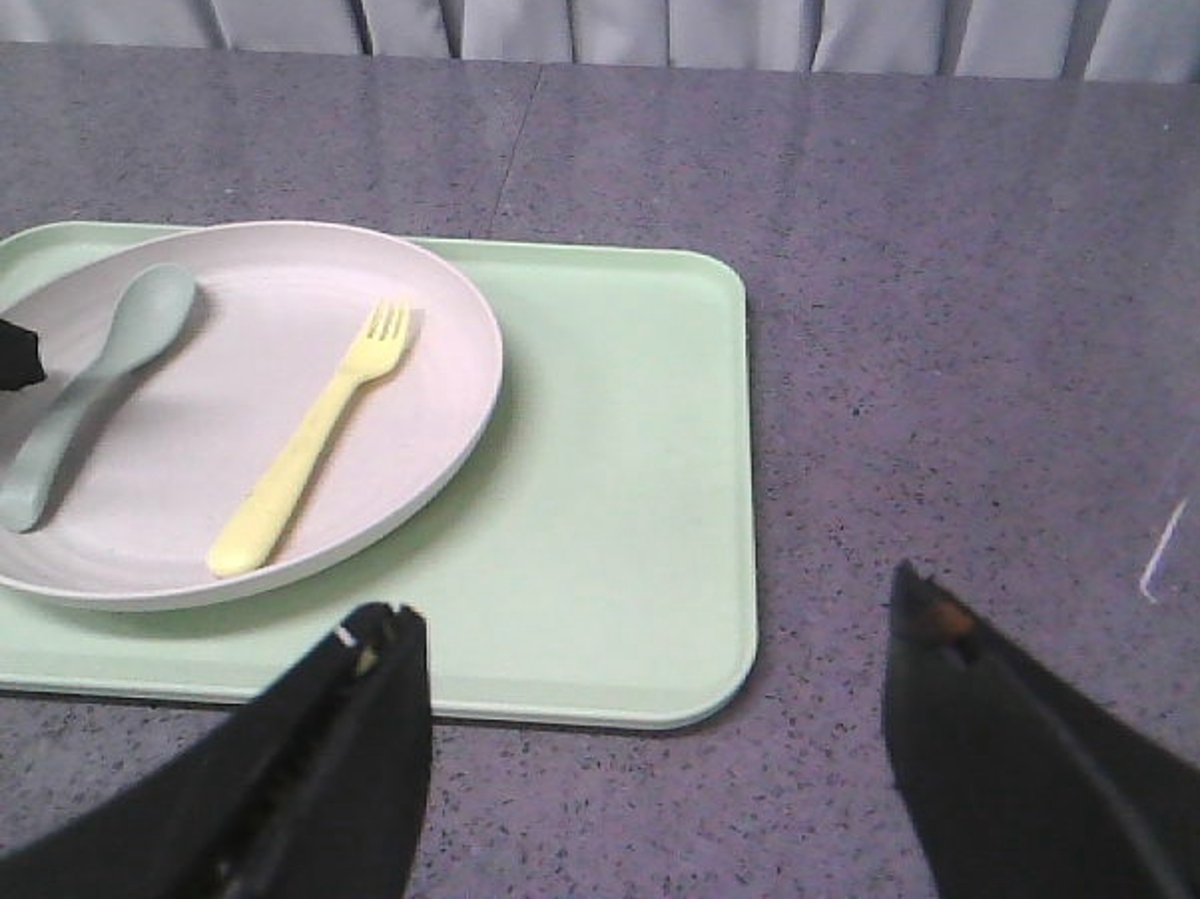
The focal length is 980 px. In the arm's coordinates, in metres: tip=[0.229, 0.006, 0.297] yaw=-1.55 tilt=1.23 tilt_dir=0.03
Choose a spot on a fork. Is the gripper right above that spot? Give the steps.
Fork: at (250, 535)
Where the gripper would land: below the picture
Offset right in the picture ≈ -0.151 m
Offset up in the picture ≈ 0.180 m
Picture right, in the arm's axes = (cos(yaw), sin(yaw)) = (cos(-1.55), sin(-1.55)) = (0.021, -1.000)
Picture up, in the arm's axes = (-sin(yaw), cos(yaw)) = (1.000, 0.021)
Move = offset right × picture right + offset up × picture up = -0.151 × (0.021, -1.000) + 0.180 × (1.000, 0.021) = (0.177, 0.155) m
Goal = tip + move = (0.229, 0.006) + (0.177, 0.155) = (0.406, 0.161) m
Distance to move = √(0.177² + 0.155²) = 0.235 m
Lined up (within 0.02 m)? 0.235 ≥ 0.02, so no
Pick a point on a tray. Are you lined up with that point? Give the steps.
Tray: at (579, 571)
Where the gripper would land: below the picture
Offset right in the picture ≈ -0.029 m
Offset up in the picture ≈ 0.168 m
Picture right, in the arm's axes = (cos(yaw), sin(yaw)) = (cos(-1.55), sin(-1.55)) = (0.021, -1.000)
Picture up, in the arm's axes = (-sin(yaw), cos(yaw)) = (1.000, 0.021)
Move = offset right × picture right + offset up × picture up = -0.029 × (0.021, -1.000) + 0.168 × (1.000, 0.021) = (0.167, 0.033) m
Goal = tip + move = (0.229, 0.006) + (0.167, 0.033) = (0.396, 0.039) m
Distance to move = √(0.167² + 0.033²) = 0.170 m
Lined up (within 0.02 m)? 0.170 ≥ 0.02, so no
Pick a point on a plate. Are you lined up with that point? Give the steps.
Plate: at (188, 435)
Where the gripper would land: below the picture
Offset right in the picture ≈ -0.195 m
Offset up in the picture ≈ 0.238 m
Picture right, in the arm's axes = (cos(yaw), sin(yaw)) = (cos(-1.55), sin(-1.55)) = (0.021, -1.000)
Picture up, in the arm's axes = (-sin(yaw), cos(yaw)) = (1.000, 0.021)
Move = offset right × picture right + offset up × picture up = -0.195 × (0.021, -1.000) + 0.238 × (1.000, 0.021) = (0.234, 0.200) m
Goal = tip + move = (0.229, 0.006) + (0.234, 0.200) = (0.463, 0.206) m
Distance to move = √(0.234² + 0.200²) = 0.308 m
Lined up (within 0.02 m)? 0.308 ≥ 0.02, so no
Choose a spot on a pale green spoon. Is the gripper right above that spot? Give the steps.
Pale green spoon: at (156, 301)
Where the gripper would land: below the picture
Offset right in the picture ≈ -0.231 m
Offset up in the picture ≈ 0.313 m
Picture right, in the arm's axes = (cos(yaw), sin(yaw)) = (cos(-1.55), sin(-1.55)) = (0.021, -1.000)
Picture up, in the arm's axes = (-sin(yaw), cos(yaw)) = (1.000, 0.021)
Move = offset right × picture right + offset up × picture up = -0.231 × (0.021, -1.000) + 0.313 × (1.000, 0.021) = (0.308, 0.238) m
Goal = tip + move = (0.229, 0.006) + (0.308, 0.238) = (0.537, 0.244) m
Distance to move = √(0.308² + 0.238²) = 0.389 m
Lined up (within 0.02 m)? 0.389 ≥ 0.02, so no
